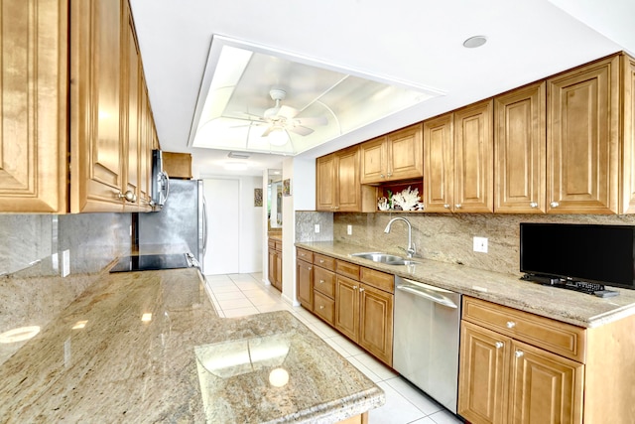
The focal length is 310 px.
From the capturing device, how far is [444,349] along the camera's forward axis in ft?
6.85

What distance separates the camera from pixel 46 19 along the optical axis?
55 centimetres

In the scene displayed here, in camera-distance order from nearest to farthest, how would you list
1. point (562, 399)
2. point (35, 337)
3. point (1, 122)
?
1. point (1, 122)
2. point (35, 337)
3. point (562, 399)

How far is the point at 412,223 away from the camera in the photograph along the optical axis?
3254 mm

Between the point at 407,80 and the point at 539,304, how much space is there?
145 cm

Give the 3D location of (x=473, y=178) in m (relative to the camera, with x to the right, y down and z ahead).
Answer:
(1.18, -0.25, 2.30)

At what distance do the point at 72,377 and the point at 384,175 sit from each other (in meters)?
2.84

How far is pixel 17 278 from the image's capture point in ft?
3.32

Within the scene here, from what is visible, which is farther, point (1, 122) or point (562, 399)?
point (562, 399)

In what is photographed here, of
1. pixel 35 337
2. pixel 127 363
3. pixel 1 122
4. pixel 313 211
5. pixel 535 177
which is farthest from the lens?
pixel 313 211

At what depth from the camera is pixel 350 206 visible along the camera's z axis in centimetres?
373

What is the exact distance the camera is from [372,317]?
2838 millimetres

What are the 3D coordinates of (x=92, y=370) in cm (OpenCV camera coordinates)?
(-67, 47, 91)

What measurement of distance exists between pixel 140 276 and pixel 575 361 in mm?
2593

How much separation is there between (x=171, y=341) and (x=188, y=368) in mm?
257

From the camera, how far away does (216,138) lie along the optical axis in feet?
12.4

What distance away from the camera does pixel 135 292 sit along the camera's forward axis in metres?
1.80

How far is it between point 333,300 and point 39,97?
3.27 meters

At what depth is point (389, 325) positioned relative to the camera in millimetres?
2619

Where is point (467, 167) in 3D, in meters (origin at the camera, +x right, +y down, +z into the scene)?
(1.15, -0.34, 2.34)

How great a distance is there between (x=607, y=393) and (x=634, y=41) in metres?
1.75

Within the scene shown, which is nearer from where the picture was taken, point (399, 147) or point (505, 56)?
point (505, 56)
